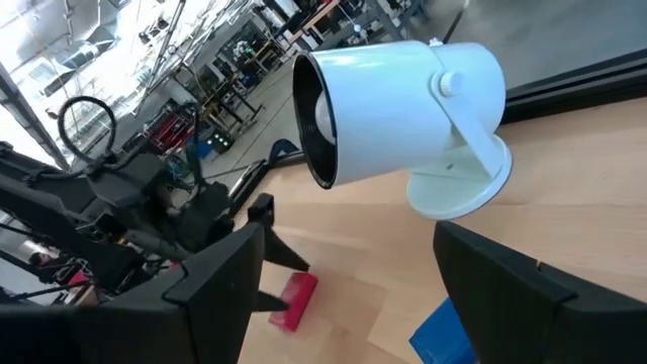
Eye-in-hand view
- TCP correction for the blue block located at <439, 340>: Right by 0.066 metres and down by 0.117 metres.
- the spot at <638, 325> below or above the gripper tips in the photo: Below.
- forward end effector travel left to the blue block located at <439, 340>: 0.067 metres.
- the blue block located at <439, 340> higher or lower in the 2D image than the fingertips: Lower.
